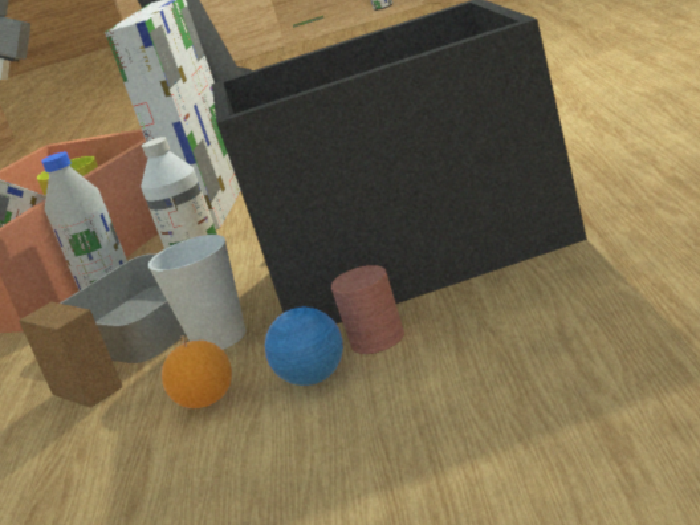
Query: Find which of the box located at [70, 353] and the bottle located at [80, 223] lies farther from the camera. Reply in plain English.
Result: Of the box located at [70, 353] and the bottle located at [80, 223], the more distant from the viewpoint is the bottle.
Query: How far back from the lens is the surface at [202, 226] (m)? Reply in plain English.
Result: Looking through the camera, the surface at [202, 226] is about 1.26 m away.
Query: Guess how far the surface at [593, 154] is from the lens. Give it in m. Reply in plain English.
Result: Along the camera's viewing axis, the surface at [593, 154] is 1.21 m out.
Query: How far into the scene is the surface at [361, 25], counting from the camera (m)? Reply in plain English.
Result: The surface at [361, 25] appears at a camera distance of 2.52 m.
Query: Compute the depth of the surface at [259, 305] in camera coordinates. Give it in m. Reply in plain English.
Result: The estimated depth of the surface at [259, 305] from the camera is 1.09 m.
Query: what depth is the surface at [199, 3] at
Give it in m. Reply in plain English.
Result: The surface at [199, 3] appears at a camera distance of 1.53 m.
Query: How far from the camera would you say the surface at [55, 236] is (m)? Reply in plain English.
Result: The camera is separated from the surface at [55, 236] by 1.27 m.
